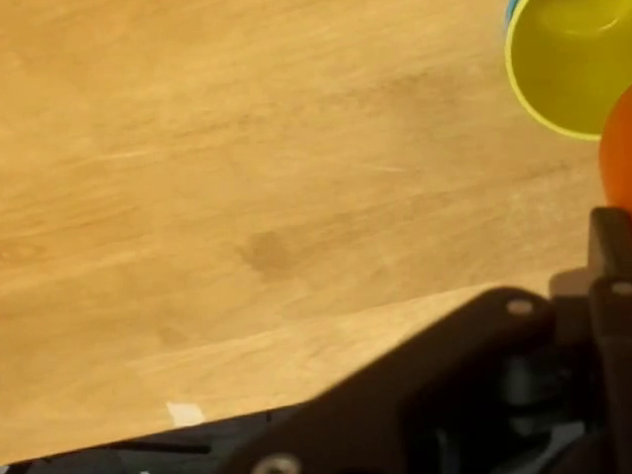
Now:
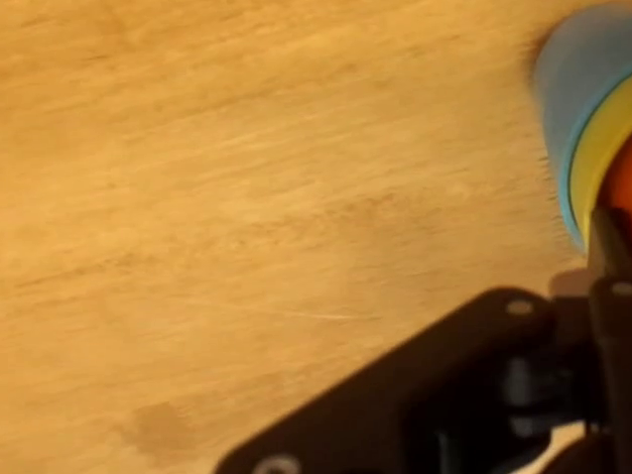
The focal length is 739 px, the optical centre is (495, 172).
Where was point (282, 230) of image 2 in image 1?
[349, 100]
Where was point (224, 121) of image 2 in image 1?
[308, 17]
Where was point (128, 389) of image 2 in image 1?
[245, 219]
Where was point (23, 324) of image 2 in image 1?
[176, 165]
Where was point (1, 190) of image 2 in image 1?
[163, 66]
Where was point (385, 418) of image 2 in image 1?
on the gripper
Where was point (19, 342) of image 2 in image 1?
[173, 179]
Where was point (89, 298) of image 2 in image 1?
[219, 147]
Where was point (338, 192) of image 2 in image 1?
[388, 71]
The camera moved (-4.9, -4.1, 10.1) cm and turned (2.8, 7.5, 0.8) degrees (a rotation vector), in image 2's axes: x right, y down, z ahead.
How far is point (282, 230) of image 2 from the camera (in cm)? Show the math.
Match in image 1: (349, 100)
Lens distortion: small
With the camera's turn undone = (349, 100) rotated by (-2.8, -7.5, -0.8) degrees = (245, 137)
Disparity in y = 137 − 230 = -93 px
Pixels from centre = 137 − 172 = -35 px
Depth = (focal length × move down − pixels from centre × move ahead) ÷ disparity = (739 × (-4.1) − (-35) × 10.1) ÷ (-93) = (-3029.9 − (-353.5)) ÷ (-93) = -2676.4 ÷ (-93) = 28.8 cm
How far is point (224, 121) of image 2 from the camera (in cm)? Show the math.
Match in image 1: (308, 17)
Lens distortion: small
With the camera's turn undone = (308, 17) rotated by (-2.8, -7.5, -0.8) degrees = (201, 52)
Disparity in y = 52 − 121 = -69 px
Pixels from centre = 52 − 172 = -120 px
Depth = (focal length × move down − pixels from centre × move ahead) ÷ disparity = (739 × (-4.1) − (-120) × 10.1) ÷ (-69) = (-3029.9 − (-1212)) ÷ (-69) = -1817.9 ÷ (-69) = 26.3 cm
